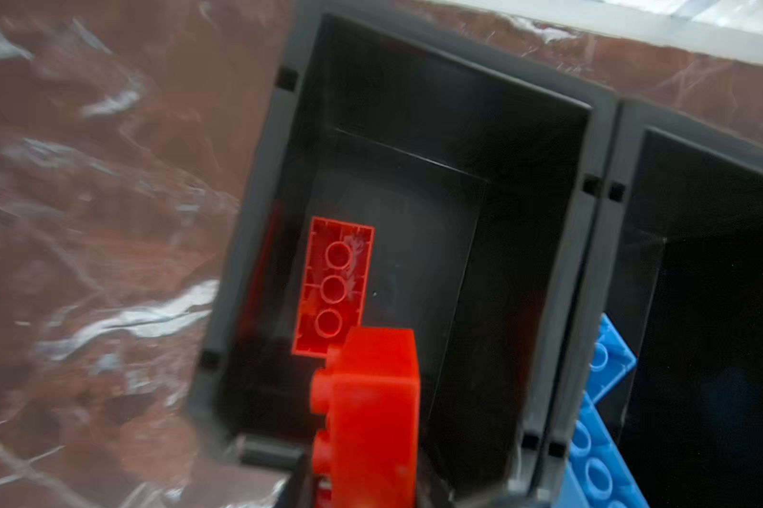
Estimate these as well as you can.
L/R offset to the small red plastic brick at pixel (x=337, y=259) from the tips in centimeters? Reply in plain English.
Maybe 1.2 cm to the left.
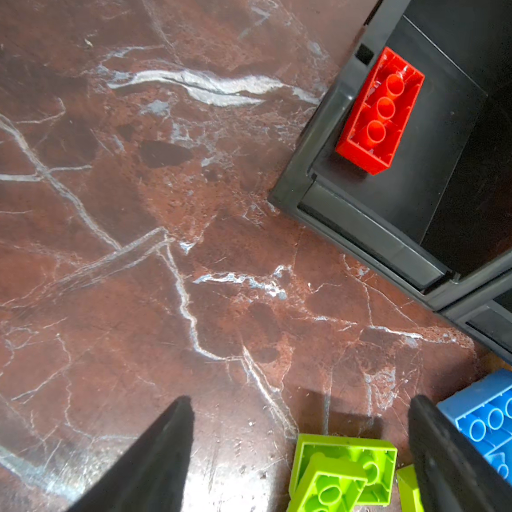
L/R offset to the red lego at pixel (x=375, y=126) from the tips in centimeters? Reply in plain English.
Maybe 4.6 cm to the right.
